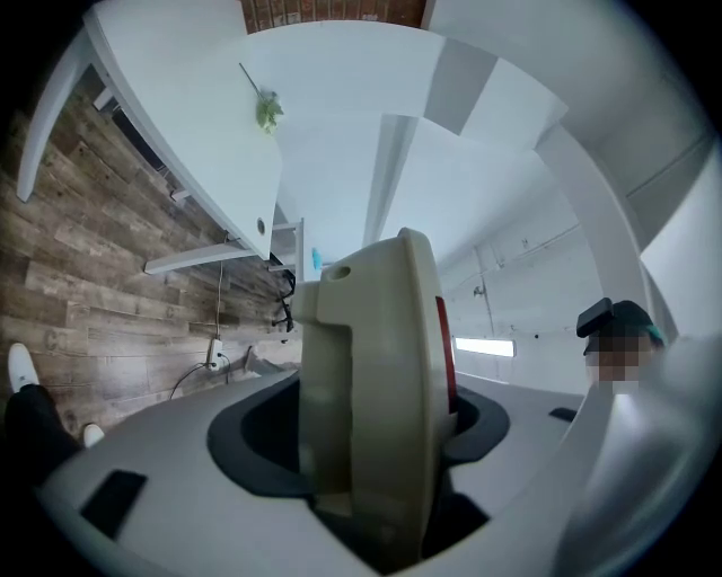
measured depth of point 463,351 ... 251.8 centimetres
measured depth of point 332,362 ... 8.3 centimetres
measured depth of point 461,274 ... 254.2 centimetres
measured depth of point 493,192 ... 103.6 centimetres
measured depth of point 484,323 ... 218.0 centimetres
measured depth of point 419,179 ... 96.2 centimetres
